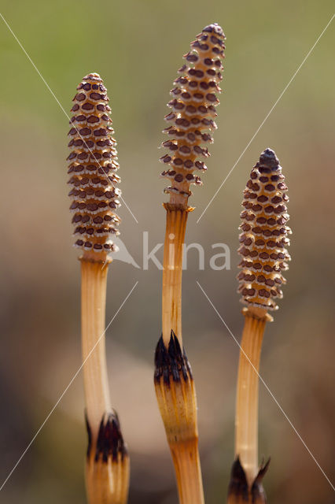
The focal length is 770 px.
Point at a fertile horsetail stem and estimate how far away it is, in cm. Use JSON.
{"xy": [93, 272], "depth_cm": 12.9}
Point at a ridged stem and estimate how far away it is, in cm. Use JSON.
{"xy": [93, 343], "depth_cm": 12.9}
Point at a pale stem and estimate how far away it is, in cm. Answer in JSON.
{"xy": [249, 396], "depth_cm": 12.9}
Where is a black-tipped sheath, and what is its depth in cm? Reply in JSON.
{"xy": [171, 361], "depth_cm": 12.6}
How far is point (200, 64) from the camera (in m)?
0.115
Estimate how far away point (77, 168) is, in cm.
12.0
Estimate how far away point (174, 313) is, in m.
0.126
